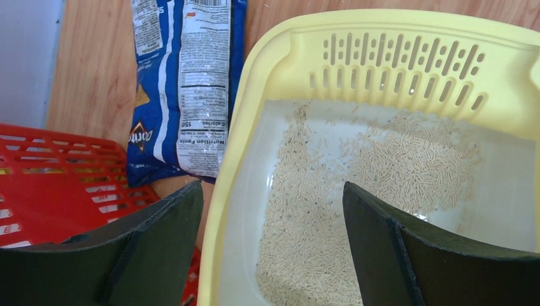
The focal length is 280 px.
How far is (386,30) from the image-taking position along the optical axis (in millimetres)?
220

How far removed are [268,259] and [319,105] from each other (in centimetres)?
20.8

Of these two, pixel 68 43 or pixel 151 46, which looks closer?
pixel 151 46

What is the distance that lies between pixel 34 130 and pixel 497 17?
1.698ft

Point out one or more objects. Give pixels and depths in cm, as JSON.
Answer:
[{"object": "box", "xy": [356, 172], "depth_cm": 32.2}]

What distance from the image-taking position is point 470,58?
204mm

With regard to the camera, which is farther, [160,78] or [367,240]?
[160,78]

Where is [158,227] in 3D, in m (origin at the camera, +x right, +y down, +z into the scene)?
(-0.039, 0.024, 0.092)

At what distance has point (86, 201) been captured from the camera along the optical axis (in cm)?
30.0

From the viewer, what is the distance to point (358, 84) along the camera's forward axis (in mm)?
237

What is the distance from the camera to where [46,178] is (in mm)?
281

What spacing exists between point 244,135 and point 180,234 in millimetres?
139

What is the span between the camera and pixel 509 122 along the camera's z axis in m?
0.205

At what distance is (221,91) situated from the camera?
12.29 inches

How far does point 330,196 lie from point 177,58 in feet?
0.817

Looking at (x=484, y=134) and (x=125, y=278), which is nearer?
(x=125, y=278)

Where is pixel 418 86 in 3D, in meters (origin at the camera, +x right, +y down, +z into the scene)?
(0.117, -0.056, 0.222)

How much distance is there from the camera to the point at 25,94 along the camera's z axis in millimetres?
471
